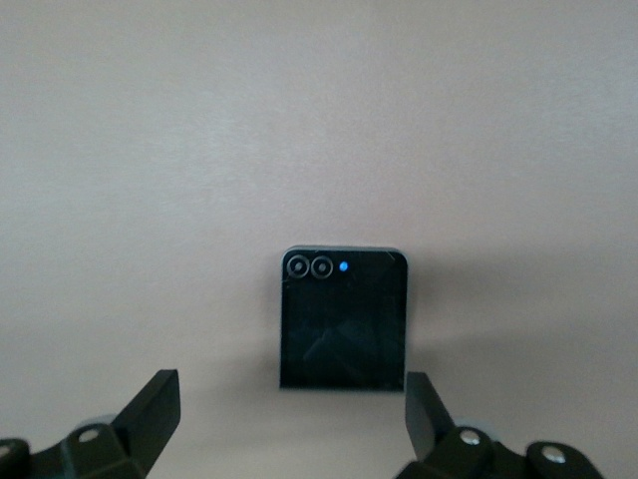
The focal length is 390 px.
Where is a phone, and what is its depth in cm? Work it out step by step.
Position in the image: (344, 294)
Endpoints: (342, 388), (345, 247)
Size in the image = sqrt((345 - 342)^2 + (388 - 247)^2) = 141 px
True size: about 8.3 cm
Distance = focal length * true size / size in the image = 390 * 8.3 / 141 = 23.0 cm
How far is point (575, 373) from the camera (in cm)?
22.7
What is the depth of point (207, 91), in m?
0.227
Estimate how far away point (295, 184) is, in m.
0.228
